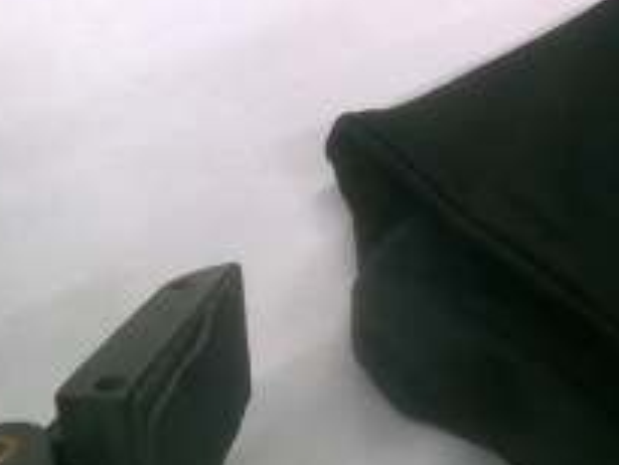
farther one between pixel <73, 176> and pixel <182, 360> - pixel <73, 176>
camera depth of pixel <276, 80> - 16 centimetres
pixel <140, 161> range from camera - 15 centimetres
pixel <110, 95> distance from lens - 16 centimetres
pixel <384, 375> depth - 11 centimetres
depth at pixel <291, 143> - 15 centimetres
